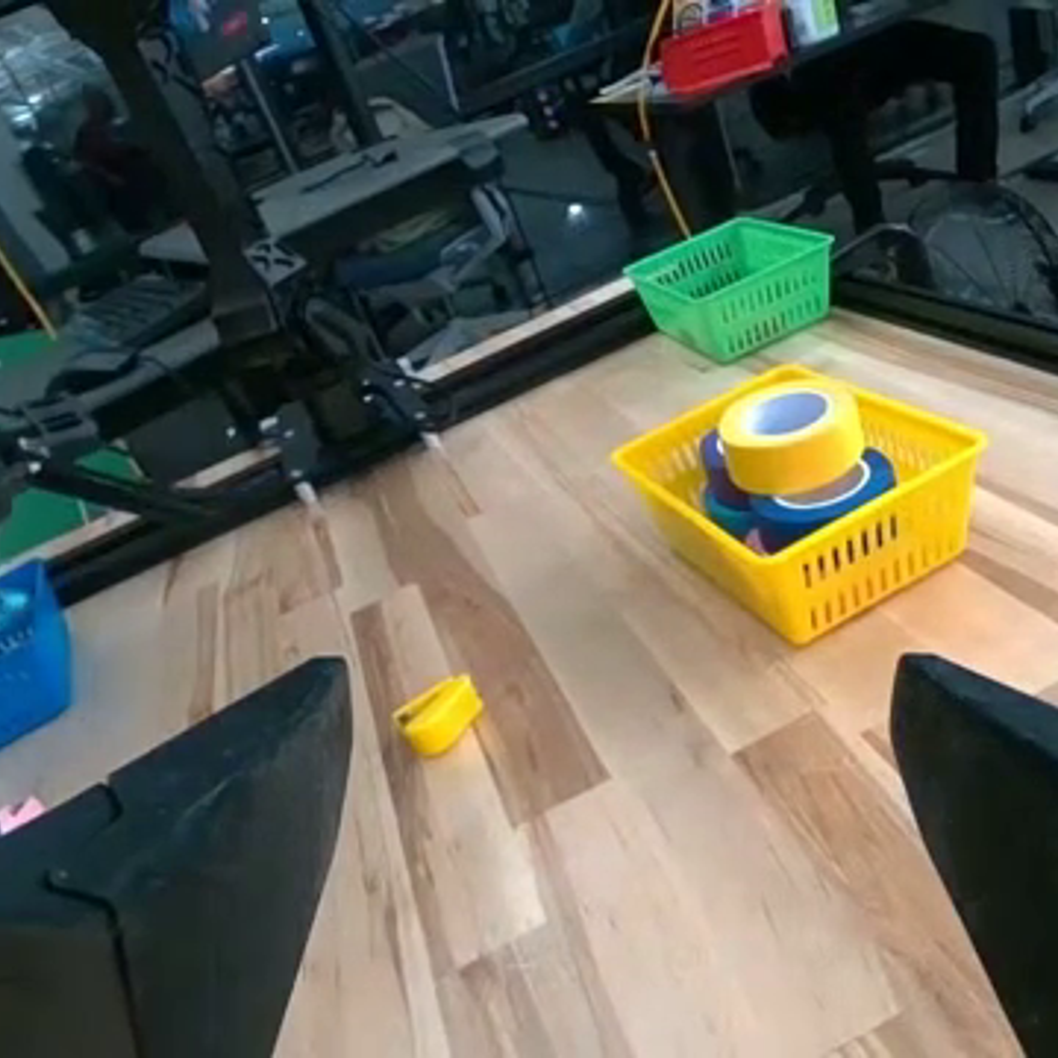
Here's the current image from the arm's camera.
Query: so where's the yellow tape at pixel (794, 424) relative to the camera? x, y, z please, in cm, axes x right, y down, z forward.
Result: (11.3, -4.7, 42.7)
